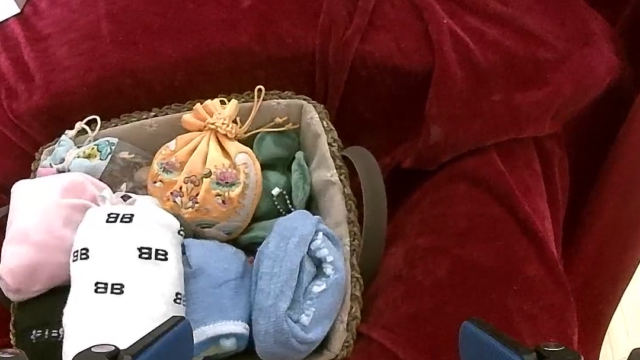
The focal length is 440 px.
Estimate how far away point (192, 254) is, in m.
0.253
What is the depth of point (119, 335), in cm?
19.2
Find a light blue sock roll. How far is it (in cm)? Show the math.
Position in the image: (299, 275)
Edge pixels: (298, 210), (298, 359)
Span in pixels = 359 - 210 = 149 px
Actual span: about 8.1 cm
Distance = focal length * actual span / span in pixels = 440 * 8.1 / 149 = 23.9 cm
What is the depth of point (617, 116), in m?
0.267
